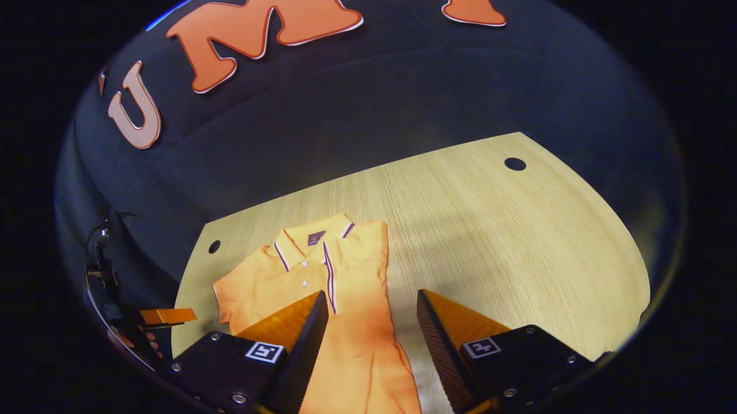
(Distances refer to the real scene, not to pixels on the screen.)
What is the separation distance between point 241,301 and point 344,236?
261mm

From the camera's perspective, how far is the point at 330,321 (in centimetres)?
26.5

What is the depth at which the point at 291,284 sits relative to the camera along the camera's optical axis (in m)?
0.324

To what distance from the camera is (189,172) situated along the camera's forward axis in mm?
416

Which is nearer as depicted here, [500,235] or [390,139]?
[500,235]

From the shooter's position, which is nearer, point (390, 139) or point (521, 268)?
point (521, 268)

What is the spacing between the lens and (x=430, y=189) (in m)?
0.411

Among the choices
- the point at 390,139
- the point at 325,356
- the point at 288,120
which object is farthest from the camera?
the point at 390,139

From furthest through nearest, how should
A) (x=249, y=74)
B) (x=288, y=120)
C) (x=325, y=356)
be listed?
1. (x=288, y=120)
2. (x=249, y=74)
3. (x=325, y=356)

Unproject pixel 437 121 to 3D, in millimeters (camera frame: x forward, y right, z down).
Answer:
(422, 156, -218)

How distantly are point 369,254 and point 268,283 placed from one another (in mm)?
196

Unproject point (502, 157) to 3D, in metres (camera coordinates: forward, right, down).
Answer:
(0.417, 0.320, -0.134)

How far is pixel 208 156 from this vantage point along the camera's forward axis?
1.293 ft

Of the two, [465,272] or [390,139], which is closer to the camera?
[465,272]

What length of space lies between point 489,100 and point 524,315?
1.605 ft

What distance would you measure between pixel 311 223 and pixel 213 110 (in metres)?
0.355

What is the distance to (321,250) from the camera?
360mm

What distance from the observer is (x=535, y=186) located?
0.331 meters

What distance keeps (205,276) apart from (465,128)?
779 millimetres

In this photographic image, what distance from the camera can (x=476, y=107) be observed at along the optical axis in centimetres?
39.4

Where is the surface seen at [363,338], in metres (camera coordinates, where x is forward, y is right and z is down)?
(0.236, -0.005, 0.202)

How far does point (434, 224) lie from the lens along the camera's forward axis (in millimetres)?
349

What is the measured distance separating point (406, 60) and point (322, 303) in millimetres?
430
